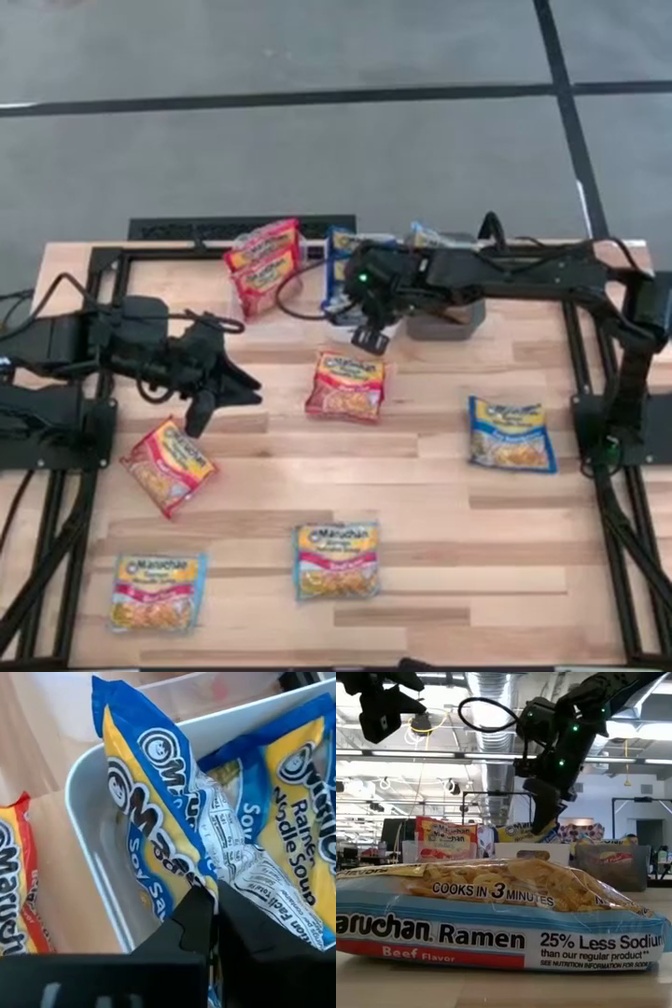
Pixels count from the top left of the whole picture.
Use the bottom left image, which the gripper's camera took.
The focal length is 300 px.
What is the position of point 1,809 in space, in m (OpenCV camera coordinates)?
(-0.091, -0.017, 0.168)

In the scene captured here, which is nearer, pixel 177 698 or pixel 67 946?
pixel 67 946

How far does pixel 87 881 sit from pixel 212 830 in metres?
0.120

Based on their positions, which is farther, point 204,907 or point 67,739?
point 67,739

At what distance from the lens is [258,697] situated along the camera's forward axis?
0.247m

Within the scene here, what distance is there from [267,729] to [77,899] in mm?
155

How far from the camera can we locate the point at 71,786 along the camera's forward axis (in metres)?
0.128

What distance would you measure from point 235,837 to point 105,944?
12.8 cm

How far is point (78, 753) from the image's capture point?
0.214m

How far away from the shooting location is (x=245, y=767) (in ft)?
0.553

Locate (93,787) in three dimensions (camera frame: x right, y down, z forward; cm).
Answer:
(-3.7, -2.7, 15.4)

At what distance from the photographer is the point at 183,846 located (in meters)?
0.099

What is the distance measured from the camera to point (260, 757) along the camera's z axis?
0.538ft

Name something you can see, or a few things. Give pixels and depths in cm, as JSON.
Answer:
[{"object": "white rectangular bin", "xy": [94, 873], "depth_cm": 12.5}]

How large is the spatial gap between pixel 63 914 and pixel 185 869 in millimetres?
127

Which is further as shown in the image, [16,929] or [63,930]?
[63,930]

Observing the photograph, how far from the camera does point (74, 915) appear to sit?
19.7 cm

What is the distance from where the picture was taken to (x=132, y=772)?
10.5 cm
